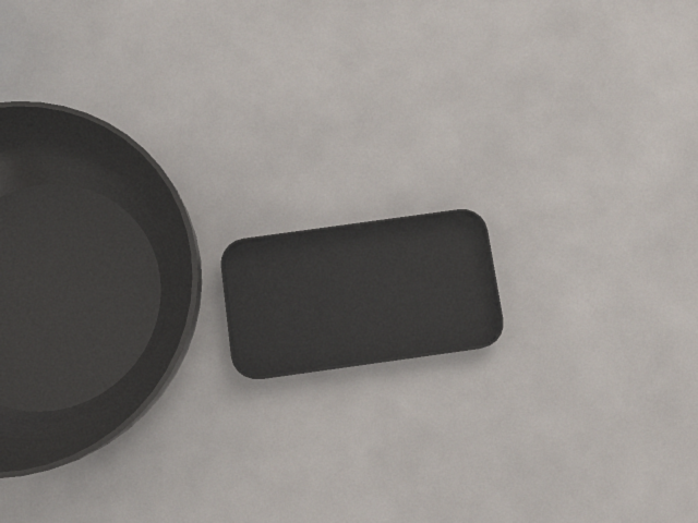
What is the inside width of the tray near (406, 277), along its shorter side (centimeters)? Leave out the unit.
9.0
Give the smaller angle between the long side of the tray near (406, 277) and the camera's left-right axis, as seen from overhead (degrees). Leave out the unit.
8
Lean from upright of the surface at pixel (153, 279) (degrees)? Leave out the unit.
90
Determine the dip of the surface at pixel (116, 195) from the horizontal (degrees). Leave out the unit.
34
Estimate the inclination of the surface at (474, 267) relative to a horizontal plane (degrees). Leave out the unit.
0
